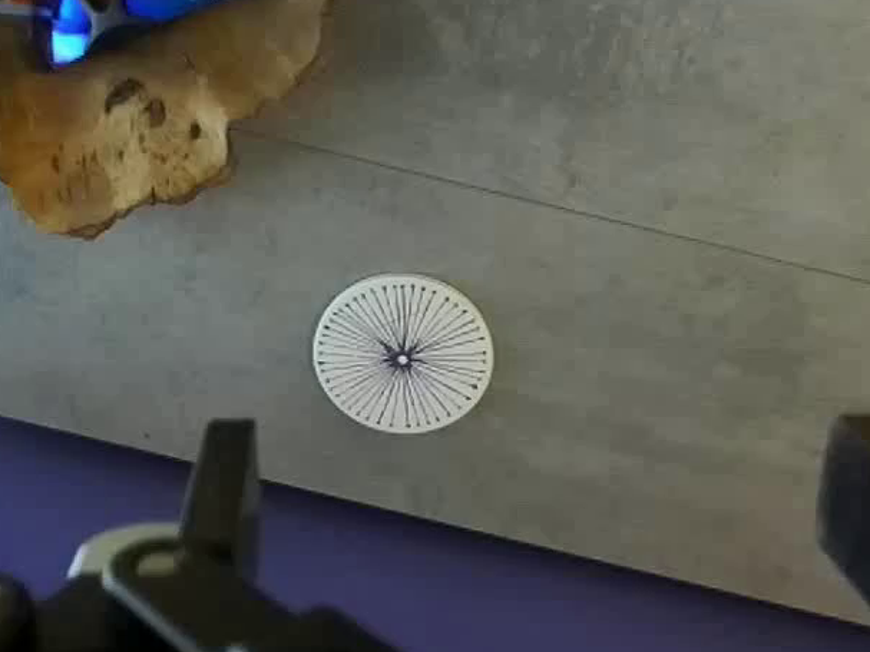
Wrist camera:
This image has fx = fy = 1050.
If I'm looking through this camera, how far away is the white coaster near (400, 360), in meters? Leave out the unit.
0.611
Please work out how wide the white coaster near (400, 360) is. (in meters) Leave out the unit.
0.104
